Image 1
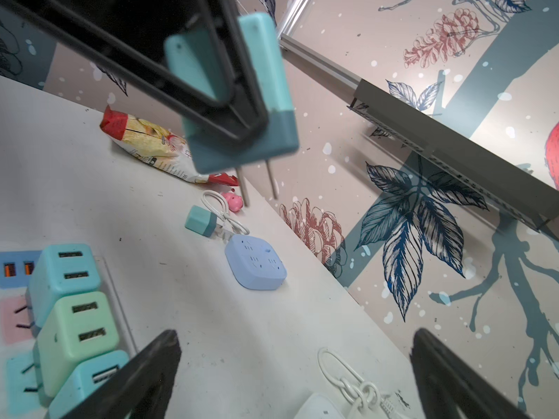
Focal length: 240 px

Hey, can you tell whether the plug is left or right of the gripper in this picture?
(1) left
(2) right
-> (1) left
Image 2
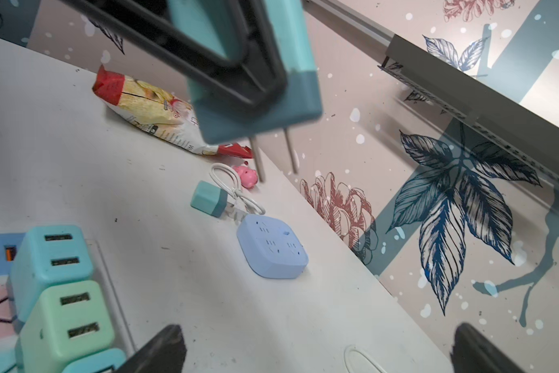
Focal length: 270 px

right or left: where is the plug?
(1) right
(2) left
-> (2) left
